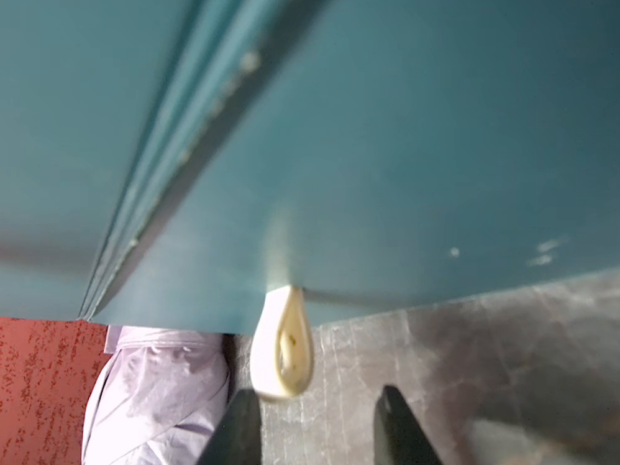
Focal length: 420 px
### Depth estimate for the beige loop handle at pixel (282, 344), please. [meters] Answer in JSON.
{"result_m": 0.096}

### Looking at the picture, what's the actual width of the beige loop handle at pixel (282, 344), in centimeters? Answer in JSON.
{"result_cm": 1.5}

